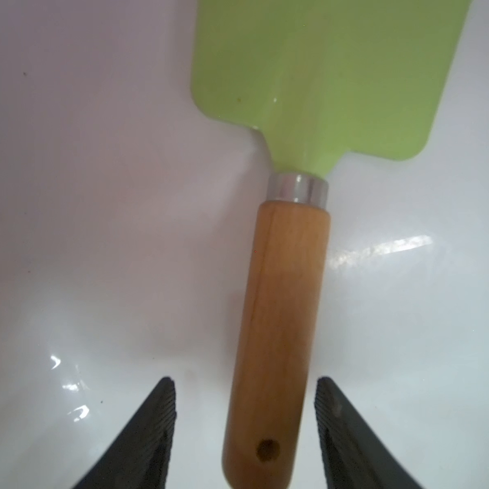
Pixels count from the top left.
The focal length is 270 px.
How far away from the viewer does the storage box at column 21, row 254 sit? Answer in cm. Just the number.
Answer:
11.1
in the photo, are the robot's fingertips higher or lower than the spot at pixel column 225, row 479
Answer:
higher
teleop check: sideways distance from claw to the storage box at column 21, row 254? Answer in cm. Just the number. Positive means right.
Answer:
-9.1
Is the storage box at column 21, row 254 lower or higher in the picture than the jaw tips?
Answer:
higher
